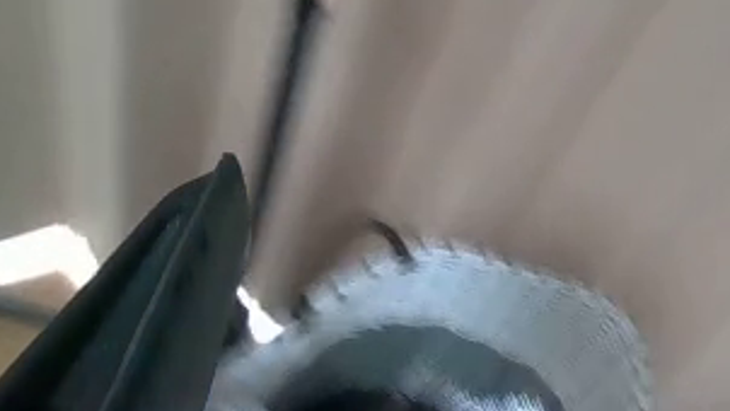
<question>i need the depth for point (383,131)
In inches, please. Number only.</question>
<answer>35.8</answer>
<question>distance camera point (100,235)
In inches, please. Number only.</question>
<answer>47.1</answer>
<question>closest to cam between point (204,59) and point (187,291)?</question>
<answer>point (187,291)</answer>
